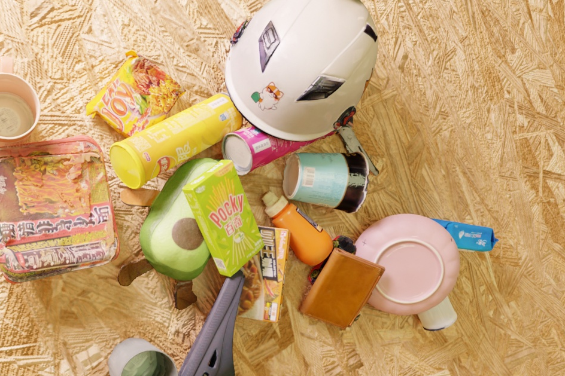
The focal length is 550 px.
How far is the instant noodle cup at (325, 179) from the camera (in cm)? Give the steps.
Edges: (282, 181), (368, 181)
True span parallel to the image plane ≈ 14.6 cm
Apparent span = 368 − 282 = 86 px
Distance from the camera = focal length × true span ÷ apparent span = 550 × 14.6 ÷ 86 = 93.4 cm
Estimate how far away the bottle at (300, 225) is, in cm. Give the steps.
Edges: (261, 198), (328, 256)
True span parallel to the image plane ≈ 15.1 cm
Apparent span = √((328 − 261)² + (256 − 198)²) = 89 px
Distance from the camera = focal length × true span ÷ apparent span = 550 × 15.1 ÷ 89 = 93.3 cm
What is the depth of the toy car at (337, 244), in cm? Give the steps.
Edges: (308, 276), (354, 242)
True span parallel to the image plane ≈ 10.0 cm
Apparent span = √((354 − 308)² + (276 − 242)²) = 57 px
Distance from the camera = focal length × true span ÷ apparent span = 550 × 10.0 ÷ 57 = 96.5 cm
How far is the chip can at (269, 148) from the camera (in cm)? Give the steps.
Edges: (238, 174), (333, 131)
True span parallel to the image plane ≈ 17.0 cm
Apparent span = √((333 − 238)² + (174 − 131)²) = 104 px
Distance from the camera = focal length × true span ÷ apparent span = 550 × 17.0 ÷ 104 = 89.9 cm
